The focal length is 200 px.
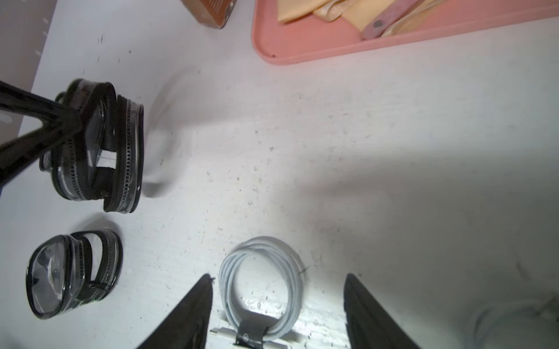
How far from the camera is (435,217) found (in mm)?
123

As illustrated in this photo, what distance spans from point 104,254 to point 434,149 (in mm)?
314

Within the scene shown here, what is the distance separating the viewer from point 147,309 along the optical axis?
196mm

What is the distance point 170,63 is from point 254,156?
0.18 meters

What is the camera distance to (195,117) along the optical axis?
21.7 centimetres

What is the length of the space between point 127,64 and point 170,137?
161 millimetres

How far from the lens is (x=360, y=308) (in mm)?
76

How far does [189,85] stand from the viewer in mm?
230

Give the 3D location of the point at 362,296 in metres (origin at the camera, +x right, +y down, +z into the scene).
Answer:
(0.034, 0.046, 0.077)

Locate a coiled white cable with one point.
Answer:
(260, 244)

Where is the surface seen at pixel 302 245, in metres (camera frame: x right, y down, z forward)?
(0.019, 0.052, 0.151)

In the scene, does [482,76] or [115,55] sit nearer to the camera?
[482,76]

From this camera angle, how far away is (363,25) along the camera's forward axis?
156 mm

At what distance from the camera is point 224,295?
0.531 feet

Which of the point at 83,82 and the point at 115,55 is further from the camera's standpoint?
the point at 115,55

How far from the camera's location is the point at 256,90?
0.19 m

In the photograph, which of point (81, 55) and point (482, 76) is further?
point (81, 55)
